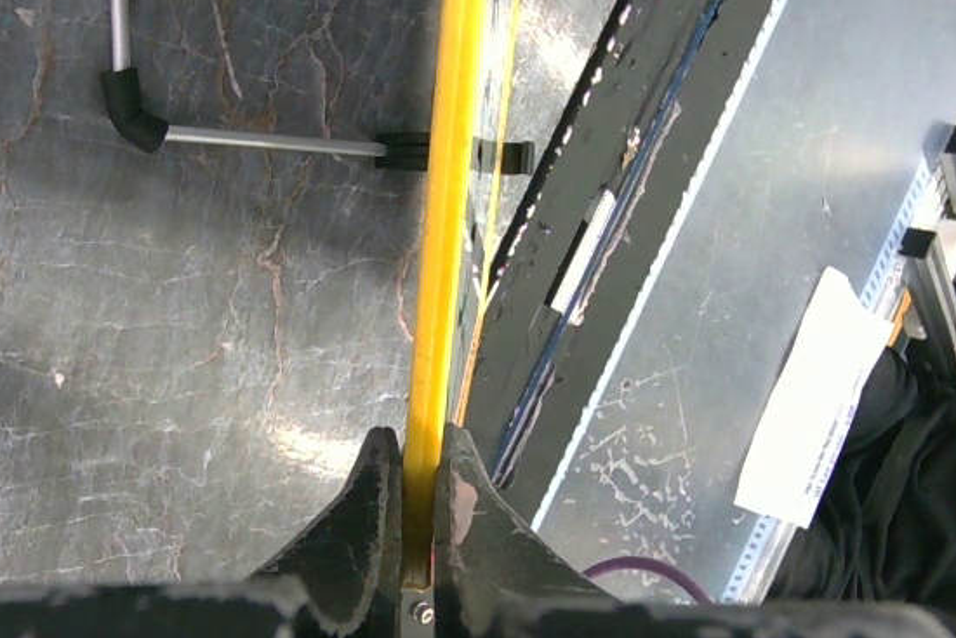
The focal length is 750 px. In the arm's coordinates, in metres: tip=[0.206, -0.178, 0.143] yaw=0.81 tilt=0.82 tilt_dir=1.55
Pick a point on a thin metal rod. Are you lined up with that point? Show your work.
Thin metal rod: at (117, 9)
Where the gripper would land if lowered vertically: (159, 289)
Gap right in the picture ~ -0.003 m
Gap up in the picture ~ 0.086 m
Picture right, in the arm's axes = (cos(yaw), sin(yaw)) = (cos(0.81), sin(0.81)) = (0.689, 0.724)
Picture up, in the arm's axes = (-sin(yaw), cos(yaw)) = (-0.724, 0.689)
Move = gap right * picture right + gap up * picture up = -0.003 * (0.689, 0.724) + 0.086 * (-0.724, 0.689) = (-0.064, 0.057) m
Goal = tip + move = (0.206, -0.178) + (-0.064, 0.057) = (0.142, -0.121) m
Length of the move = sqrt((-0.064)**2 + 0.057**2) = 0.086 m
Lined up (within 0.02 m)? 0.086 >= 0.02, so no
